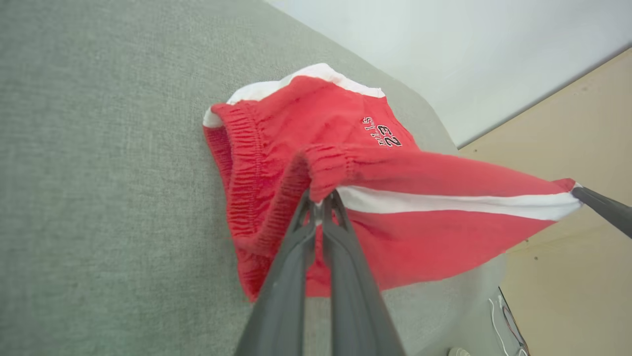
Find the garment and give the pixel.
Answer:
(345, 148)

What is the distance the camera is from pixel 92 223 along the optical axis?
0.112 metres

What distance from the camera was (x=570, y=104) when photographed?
1.075 meters

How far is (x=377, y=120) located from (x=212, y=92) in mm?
216

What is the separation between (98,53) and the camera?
0.144 meters

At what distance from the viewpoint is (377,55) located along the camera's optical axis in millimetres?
671

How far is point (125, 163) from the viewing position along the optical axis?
0.130 m

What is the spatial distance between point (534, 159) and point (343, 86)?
142.5 cm

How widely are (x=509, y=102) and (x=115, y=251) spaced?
1415 millimetres

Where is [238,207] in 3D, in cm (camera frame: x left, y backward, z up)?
(5.0, -15.3, -1.2)

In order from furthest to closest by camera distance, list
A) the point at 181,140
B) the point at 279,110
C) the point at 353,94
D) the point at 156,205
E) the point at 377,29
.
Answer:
the point at 377,29
the point at 353,94
the point at 279,110
the point at 181,140
the point at 156,205

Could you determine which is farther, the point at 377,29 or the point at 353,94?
the point at 377,29

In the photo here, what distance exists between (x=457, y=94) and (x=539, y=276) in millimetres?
1013

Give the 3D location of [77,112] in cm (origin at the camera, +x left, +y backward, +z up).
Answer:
(13.2, -12.4, 4.2)

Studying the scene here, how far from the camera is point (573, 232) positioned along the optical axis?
42.20 inches

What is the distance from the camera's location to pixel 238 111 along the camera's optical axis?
0.539 feet

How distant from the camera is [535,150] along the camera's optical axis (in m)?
1.215

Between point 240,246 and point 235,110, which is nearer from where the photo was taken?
point 240,246
